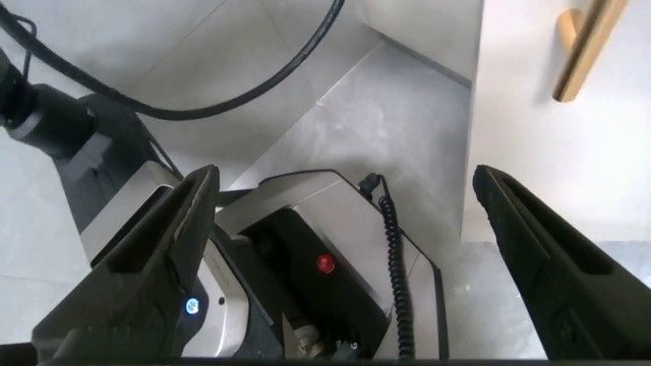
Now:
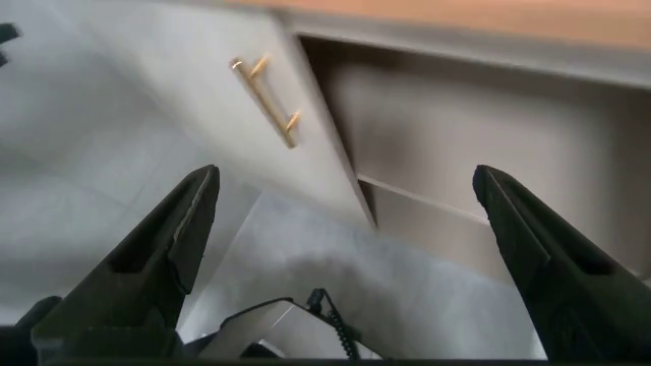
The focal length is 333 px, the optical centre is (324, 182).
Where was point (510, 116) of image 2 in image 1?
out of view
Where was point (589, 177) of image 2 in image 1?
out of view
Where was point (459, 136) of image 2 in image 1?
out of view
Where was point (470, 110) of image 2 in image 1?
out of view
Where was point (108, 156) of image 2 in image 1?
out of view
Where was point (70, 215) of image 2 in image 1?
out of view
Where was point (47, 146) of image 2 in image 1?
out of view
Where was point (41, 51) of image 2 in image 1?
out of view
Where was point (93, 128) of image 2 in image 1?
out of view
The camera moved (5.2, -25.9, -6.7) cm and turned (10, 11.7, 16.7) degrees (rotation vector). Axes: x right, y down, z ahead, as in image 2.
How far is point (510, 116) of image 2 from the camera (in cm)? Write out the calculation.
In image 1: out of view, so can't triangulate
Depth ~ 48.9 cm
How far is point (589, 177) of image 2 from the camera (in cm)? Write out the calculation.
In image 1: out of view, so can't triangulate
Depth ~ 42.5 cm
